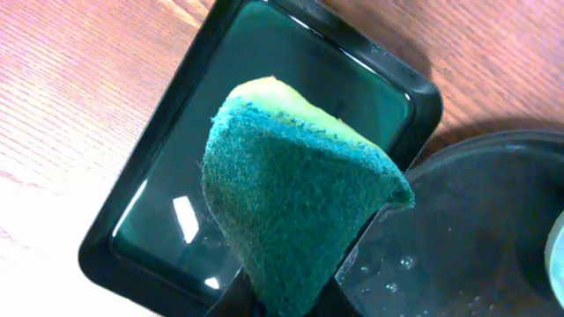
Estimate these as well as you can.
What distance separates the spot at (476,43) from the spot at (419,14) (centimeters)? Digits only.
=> 5.9
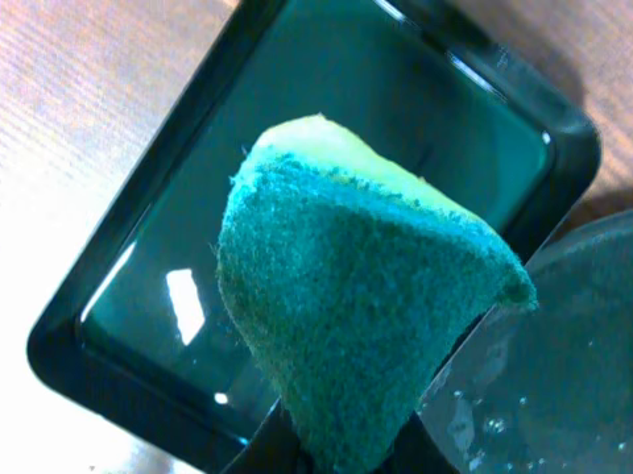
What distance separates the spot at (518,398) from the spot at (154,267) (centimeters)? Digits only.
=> 24.0
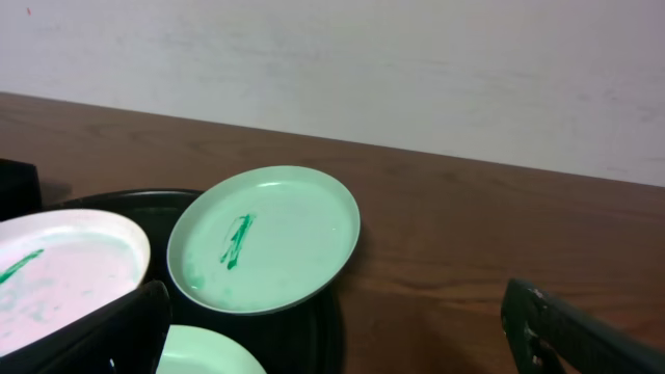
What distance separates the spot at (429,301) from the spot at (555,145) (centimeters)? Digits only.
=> 40.6
